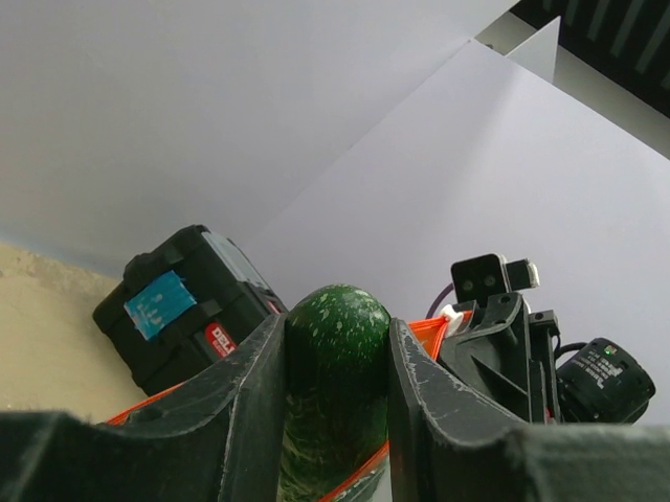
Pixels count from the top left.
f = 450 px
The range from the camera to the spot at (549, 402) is 0.258 meters.
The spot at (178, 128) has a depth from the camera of 0.731 meters.
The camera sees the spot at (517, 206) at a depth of 0.887 meters.
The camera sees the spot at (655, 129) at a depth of 2.125 meters.
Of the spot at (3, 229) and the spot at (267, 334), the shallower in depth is the spot at (267, 334).
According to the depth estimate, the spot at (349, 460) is 0.131 meters from the camera.
